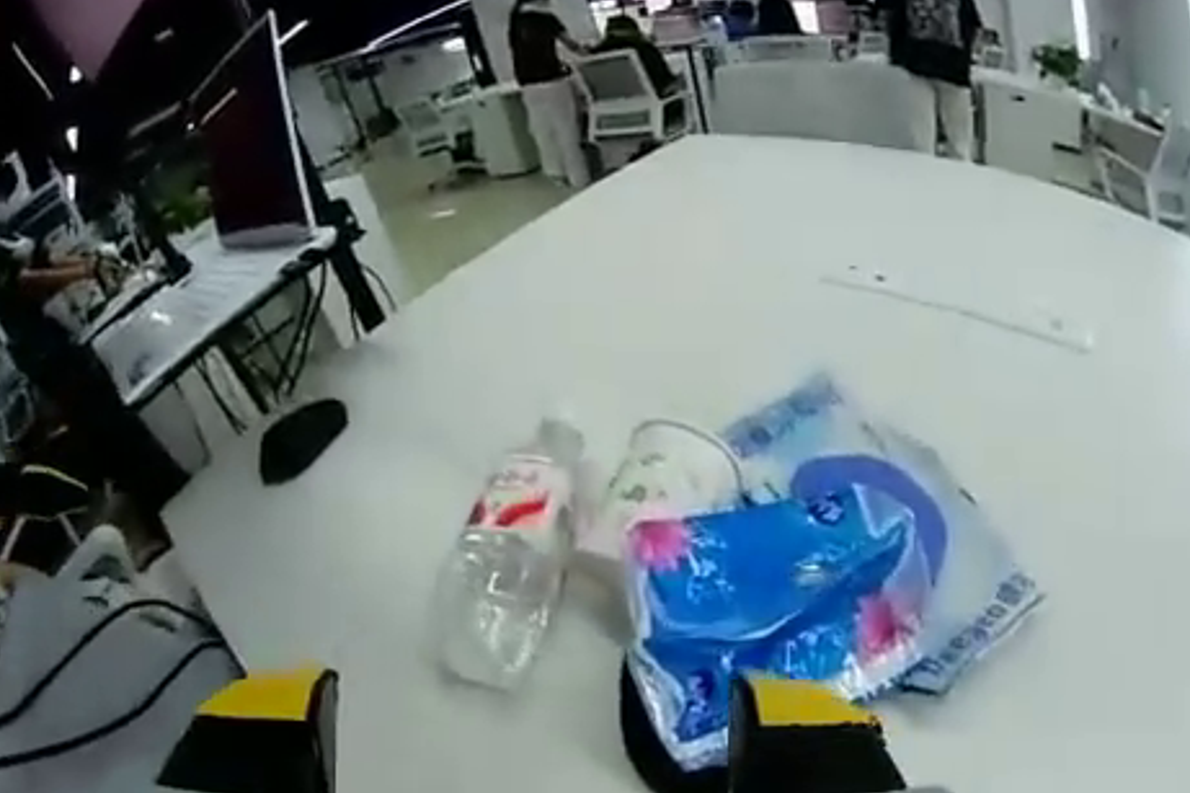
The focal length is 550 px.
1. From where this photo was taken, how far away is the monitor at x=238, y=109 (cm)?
46.5 cm or so.
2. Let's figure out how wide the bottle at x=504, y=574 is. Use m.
About 0.055 m.
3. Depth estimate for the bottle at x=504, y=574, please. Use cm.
About 26.9 cm.
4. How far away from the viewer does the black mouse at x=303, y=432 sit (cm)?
Close to 47.3 cm.
